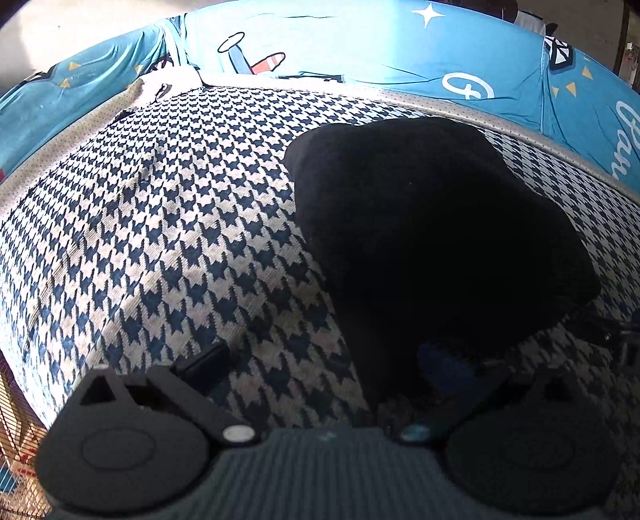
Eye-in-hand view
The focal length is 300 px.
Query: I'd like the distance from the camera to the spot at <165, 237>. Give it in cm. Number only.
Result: 19.9
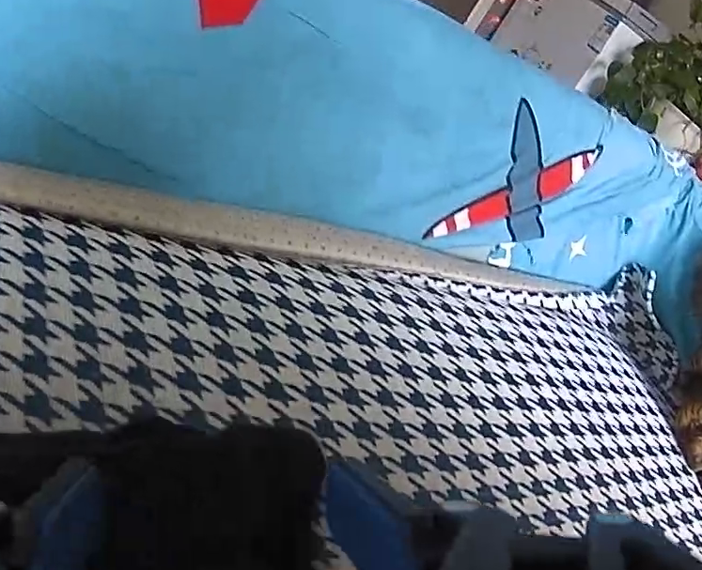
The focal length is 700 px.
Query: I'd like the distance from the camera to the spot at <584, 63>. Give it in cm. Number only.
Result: 171.1
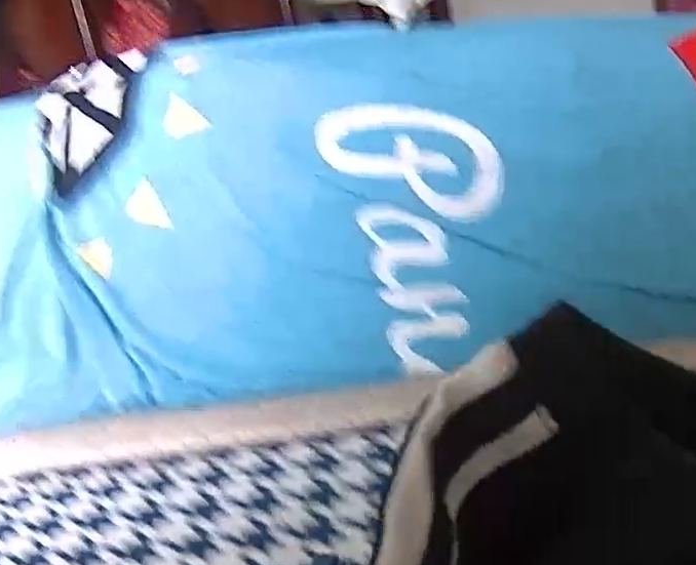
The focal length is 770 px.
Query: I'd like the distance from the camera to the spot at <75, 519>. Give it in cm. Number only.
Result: 30.7
